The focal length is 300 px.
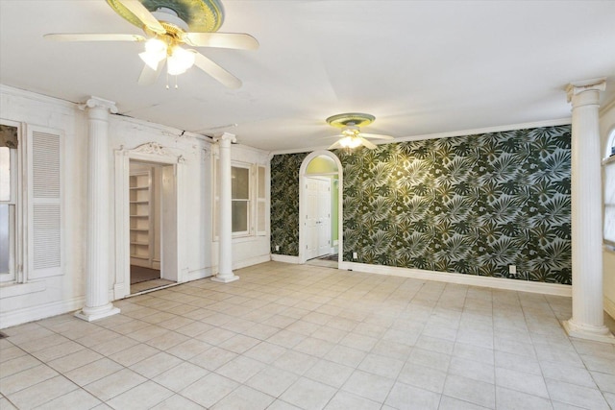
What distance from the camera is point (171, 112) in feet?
13.5

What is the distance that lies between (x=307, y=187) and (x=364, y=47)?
458cm

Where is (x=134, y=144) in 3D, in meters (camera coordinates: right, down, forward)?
(-2.53, -0.88, 4.41)

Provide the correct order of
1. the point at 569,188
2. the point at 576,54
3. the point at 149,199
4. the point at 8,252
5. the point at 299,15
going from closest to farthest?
the point at 299,15 → the point at 576,54 → the point at 8,252 → the point at 569,188 → the point at 149,199

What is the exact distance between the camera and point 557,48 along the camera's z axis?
7.91 feet

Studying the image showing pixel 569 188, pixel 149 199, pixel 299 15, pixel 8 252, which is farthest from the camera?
pixel 149 199

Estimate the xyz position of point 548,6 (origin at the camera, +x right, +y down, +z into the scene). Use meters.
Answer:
(1.50, -1.24, 1.88)

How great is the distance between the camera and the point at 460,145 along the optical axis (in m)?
5.13

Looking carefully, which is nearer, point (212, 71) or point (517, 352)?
point (212, 71)

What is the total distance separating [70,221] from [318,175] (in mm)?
4427

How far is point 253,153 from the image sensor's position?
262 inches

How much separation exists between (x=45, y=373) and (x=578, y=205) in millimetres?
5133

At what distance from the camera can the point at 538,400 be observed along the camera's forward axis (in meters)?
2.09

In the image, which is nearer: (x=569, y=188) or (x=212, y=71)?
(x=212, y=71)

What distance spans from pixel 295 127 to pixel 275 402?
379cm

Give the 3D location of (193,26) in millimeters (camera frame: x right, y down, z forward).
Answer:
(-761, -1195, 2016)

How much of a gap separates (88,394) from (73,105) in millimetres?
3309

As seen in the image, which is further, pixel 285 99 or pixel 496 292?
pixel 496 292

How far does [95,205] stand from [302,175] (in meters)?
3.94

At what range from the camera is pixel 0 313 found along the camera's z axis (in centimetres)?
320

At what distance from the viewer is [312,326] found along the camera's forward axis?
130 inches

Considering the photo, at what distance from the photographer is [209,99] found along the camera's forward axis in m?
3.59

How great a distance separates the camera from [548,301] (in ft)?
13.6
